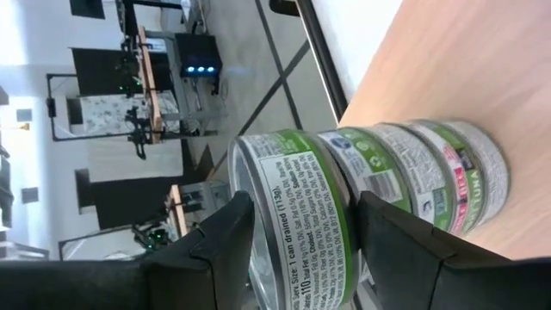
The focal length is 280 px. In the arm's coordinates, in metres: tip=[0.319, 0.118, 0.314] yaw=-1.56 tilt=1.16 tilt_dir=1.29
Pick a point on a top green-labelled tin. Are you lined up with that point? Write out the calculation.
Top green-labelled tin: at (293, 215)
Where the gripper would land if lowered straight down: (429, 190)
Offset right in the picture ≈ 0.008 m, after correcting for the viewing angle (in raw pixels, the point is left of the landing spot)
Offset up in the picture ≈ -0.001 m
Picture right, in the arm's axes = (cos(yaw), sin(yaw)) = (cos(-1.56), sin(-1.56)) = (0.011, -1.000)
Picture up, in the arm's axes = (-sin(yaw), cos(yaw)) = (1.000, 0.011)
Move = offset right × picture right + offset up × picture up = 0.008 × (0.011, -1.000) + (-0.001) × (1.000, 0.011) = (-0.001, -0.008) m
Goal = tip + move = (0.319, 0.118) + (-0.001, -0.008) = (0.318, 0.110) m
Distance to move = √((-0.001)² + (-0.008)²) = 0.008 m
Lined up (within 0.02 m)? 0.008 < 0.02, so yes
